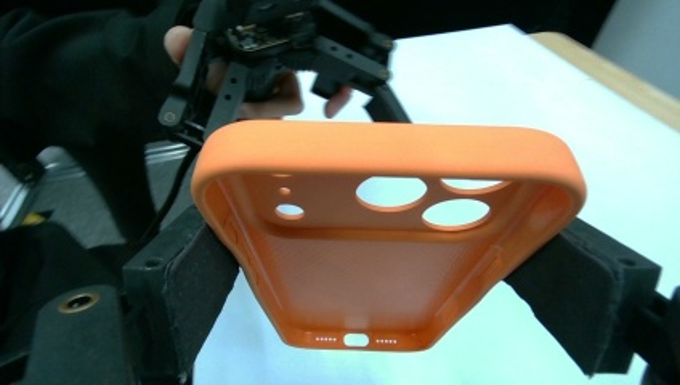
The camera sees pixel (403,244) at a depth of 88 mm.
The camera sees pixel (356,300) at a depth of 137 mm.
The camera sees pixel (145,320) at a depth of 65 mm.
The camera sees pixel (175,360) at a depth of 69 mm.
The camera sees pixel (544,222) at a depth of 69 mm.
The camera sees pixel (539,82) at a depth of 462 mm.
